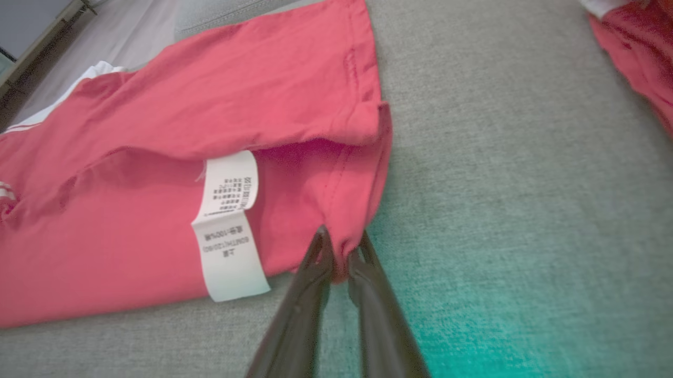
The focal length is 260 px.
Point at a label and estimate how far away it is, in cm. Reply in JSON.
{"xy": [229, 226], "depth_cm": 10.1}
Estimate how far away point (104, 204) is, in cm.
14.6
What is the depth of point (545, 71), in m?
0.120
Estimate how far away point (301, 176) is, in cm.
11.7
